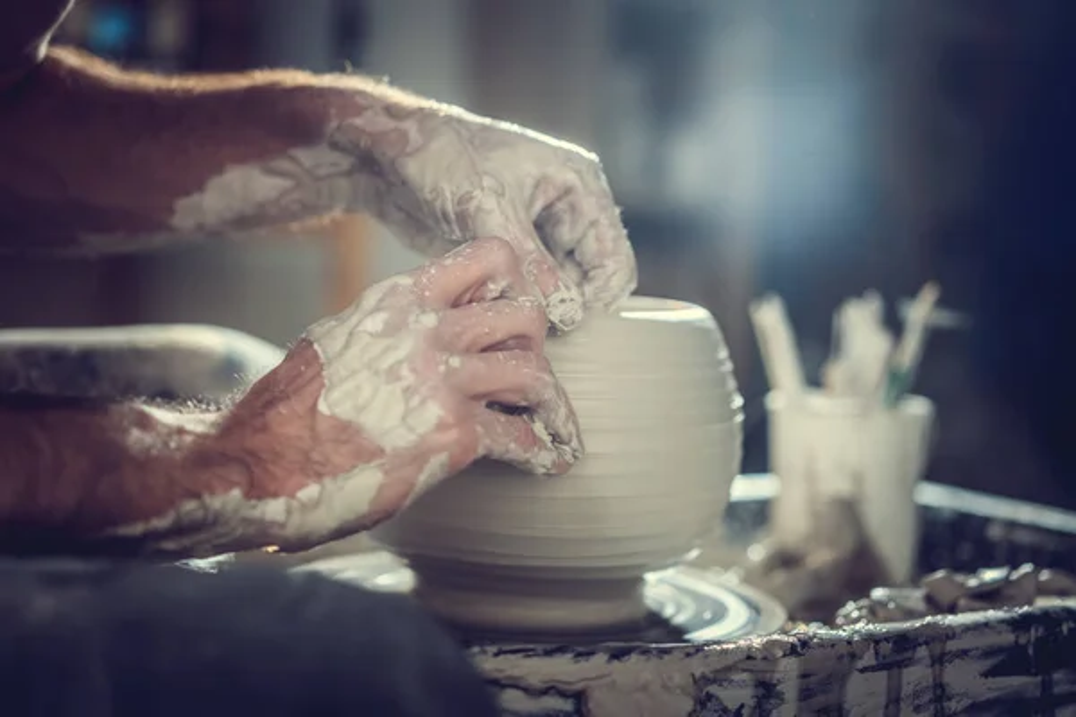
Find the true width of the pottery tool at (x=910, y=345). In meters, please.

The physical width of the pottery tool at (x=910, y=345) comes out to 0.014 m.

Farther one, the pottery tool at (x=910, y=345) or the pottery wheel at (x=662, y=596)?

Of the pair the pottery tool at (x=910, y=345) and the pottery wheel at (x=662, y=596), the one farther out is the pottery tool.

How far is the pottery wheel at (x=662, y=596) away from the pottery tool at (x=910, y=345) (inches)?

The straight-line distance between the pottery wheel at (x=662, y=596) and the pottery tool at (x=910, y=345) is 12.2 in.

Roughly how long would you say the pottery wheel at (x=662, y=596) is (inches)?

At its longest, the pottery wheel at (x=662, y=596) measures roughly 9.5 in.

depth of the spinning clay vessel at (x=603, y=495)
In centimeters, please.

From the viewpoint of this photo, the spinning clay vessel at (x=603, y=495) is 91.6 cm away.

